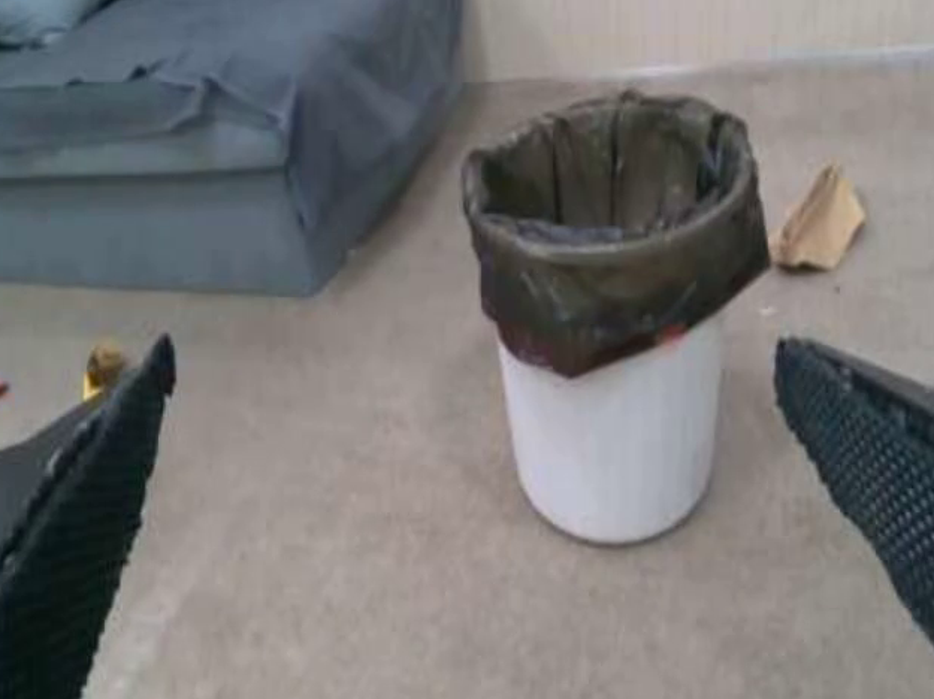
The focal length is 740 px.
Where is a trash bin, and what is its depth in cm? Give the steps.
Location: (620, 372)
Endpoints: (499, 340), (731, 298)
Apparent span = √((731 - 499)² + (340 - 298)²) = 236 px
Actual span ≈ 19.4 cm
Depth = focal length · actual span / apparent span = 740 · 19.4 / 236 = 60.8 cm
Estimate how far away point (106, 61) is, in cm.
118.5
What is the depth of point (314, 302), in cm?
115.2
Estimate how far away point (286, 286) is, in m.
1.18
